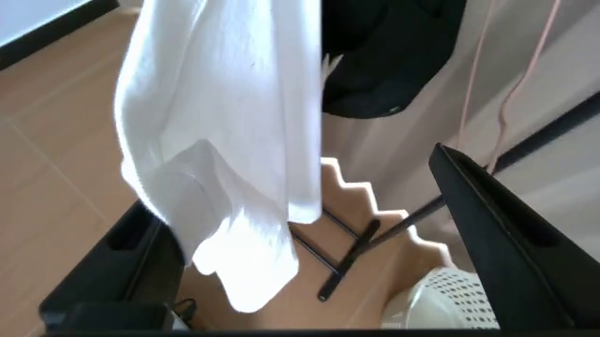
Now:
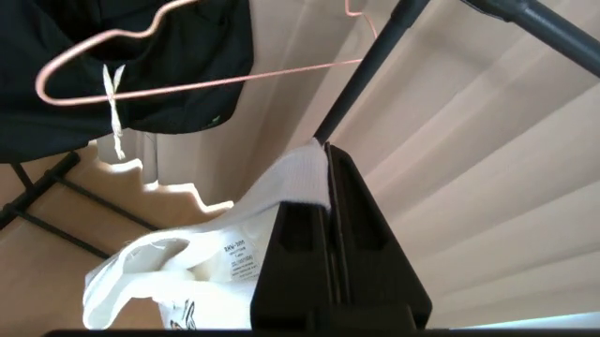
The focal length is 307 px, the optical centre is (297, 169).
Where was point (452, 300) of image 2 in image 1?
out of view
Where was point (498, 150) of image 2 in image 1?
out of view
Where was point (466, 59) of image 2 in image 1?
out of view
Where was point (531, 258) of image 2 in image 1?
out of view
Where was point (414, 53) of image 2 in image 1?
out of view
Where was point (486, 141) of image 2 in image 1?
out of view
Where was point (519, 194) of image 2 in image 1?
out of view
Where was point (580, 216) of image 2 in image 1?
out of view
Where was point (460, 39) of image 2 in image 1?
out of view
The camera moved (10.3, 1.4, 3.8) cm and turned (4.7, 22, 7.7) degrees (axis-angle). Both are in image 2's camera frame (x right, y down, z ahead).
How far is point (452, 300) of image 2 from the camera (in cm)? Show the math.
Same point in image 1: out of view, so can't triangulate
Depth by eye ≈ 122.9 cm
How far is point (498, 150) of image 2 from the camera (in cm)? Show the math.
Same point in image 1: out of view, so can't triangulate
Depth by eye ≈ 65.9 cm
